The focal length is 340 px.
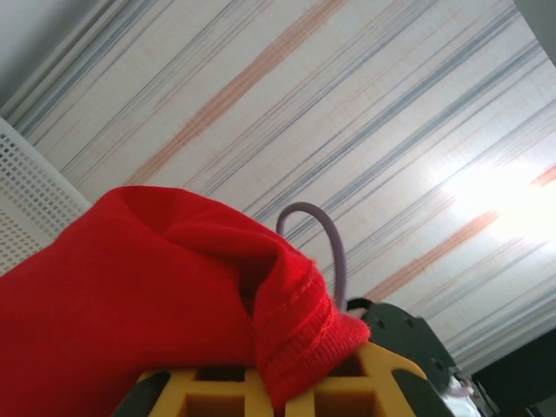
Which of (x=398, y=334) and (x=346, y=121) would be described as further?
(x=346, y=121)

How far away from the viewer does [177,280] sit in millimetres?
73

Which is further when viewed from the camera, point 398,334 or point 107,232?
point 398,334

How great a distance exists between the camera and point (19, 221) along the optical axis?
1.984 ft

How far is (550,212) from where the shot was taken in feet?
2.23

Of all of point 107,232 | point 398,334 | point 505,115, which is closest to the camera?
point 107,232

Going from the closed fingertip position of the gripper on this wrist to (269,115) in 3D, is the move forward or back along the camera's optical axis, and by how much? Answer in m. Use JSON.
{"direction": "forward", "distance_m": 0.572}

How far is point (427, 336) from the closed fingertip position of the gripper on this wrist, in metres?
0.16

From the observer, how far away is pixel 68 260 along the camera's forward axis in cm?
8.1

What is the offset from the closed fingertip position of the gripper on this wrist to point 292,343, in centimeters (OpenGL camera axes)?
(0.2, 1.0, 3.4)

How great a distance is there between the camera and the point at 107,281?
0.08 meters

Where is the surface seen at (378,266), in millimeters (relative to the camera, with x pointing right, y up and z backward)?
(224, -129, -730)

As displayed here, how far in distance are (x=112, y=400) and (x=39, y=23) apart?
2.565 ft

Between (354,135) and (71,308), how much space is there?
64.7 centimetres

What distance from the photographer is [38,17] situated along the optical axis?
24.02 inches

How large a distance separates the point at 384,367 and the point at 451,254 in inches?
29.34

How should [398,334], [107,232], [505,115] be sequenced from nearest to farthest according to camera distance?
[107,232]
[398,334]
[505,115]

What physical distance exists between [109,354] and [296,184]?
0.64 metres

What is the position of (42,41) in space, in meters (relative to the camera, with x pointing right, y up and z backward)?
(-0.445, 0.316, -0.642)

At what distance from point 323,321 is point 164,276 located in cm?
3.6

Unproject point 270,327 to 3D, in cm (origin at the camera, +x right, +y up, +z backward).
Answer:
(-0.1, -2.2, -6.1)

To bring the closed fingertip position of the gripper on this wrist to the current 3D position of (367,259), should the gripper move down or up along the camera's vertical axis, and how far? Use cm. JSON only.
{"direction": "down", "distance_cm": 8.0}

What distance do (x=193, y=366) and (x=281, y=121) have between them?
63.4 cm

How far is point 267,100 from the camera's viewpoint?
659 mm

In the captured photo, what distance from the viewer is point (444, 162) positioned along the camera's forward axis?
67.1 centimetres

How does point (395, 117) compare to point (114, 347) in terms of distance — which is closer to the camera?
point (114, 347)

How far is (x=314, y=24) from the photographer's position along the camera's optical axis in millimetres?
621
